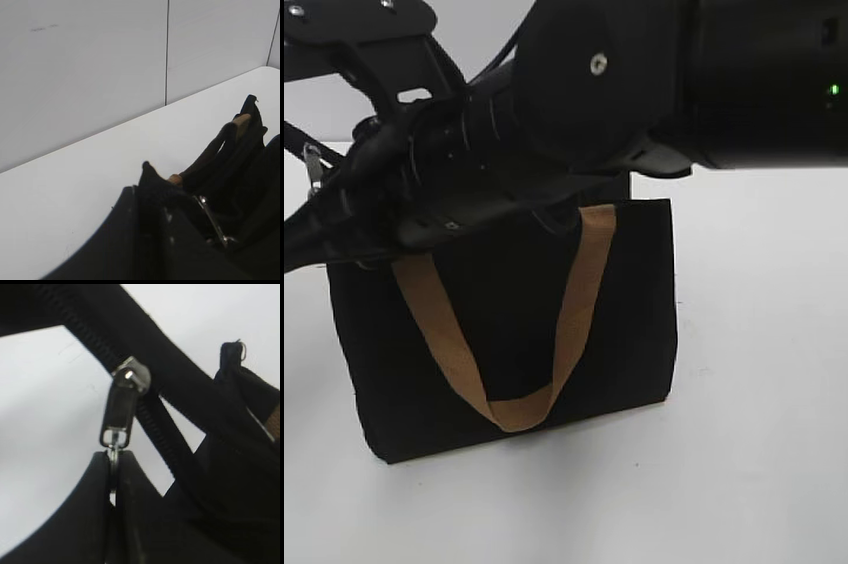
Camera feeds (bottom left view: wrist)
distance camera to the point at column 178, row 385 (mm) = 102
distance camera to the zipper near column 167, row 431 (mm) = 114
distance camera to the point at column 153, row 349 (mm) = 93
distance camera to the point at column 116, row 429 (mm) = 101
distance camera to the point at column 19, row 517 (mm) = 327
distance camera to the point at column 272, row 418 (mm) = 151
